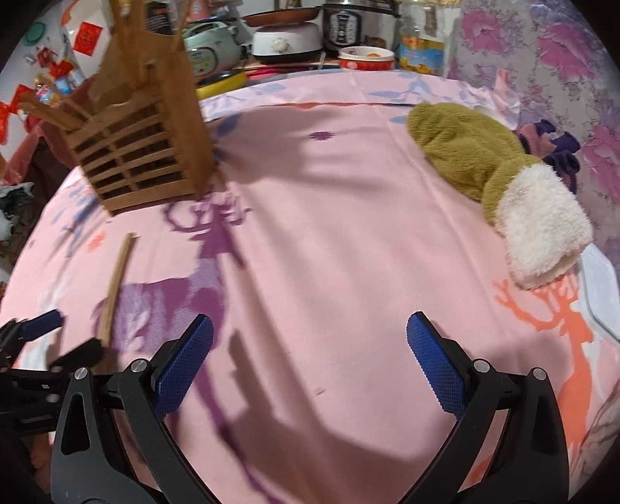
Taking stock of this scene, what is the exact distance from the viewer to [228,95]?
364mm

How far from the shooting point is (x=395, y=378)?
10.1cm

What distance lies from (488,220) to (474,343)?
0.337 ft

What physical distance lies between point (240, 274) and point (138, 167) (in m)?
0.154

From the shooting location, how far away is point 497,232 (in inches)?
5.75

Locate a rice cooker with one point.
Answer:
[209, 46]

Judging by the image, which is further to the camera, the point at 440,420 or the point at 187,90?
the point at 187,90

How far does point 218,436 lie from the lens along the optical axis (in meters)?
0.088

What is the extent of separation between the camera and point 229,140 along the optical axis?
256mm

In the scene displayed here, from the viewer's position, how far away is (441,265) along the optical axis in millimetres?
135

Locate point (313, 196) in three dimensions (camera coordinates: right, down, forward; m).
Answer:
(0.002, -0.039, 0.179)

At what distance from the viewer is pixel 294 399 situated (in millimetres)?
100

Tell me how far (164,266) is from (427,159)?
25.0 centimetres

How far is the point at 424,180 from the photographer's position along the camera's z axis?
0.184 meters

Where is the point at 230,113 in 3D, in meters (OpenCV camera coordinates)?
(-0.123, -0.208, 0.310)

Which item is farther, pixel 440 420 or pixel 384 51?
pixel 384 51

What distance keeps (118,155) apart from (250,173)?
13.5 centimetres

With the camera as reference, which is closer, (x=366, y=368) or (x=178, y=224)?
(x=366, y=368)

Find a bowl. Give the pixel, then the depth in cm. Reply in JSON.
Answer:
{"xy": [365, 58], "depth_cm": 34.8}
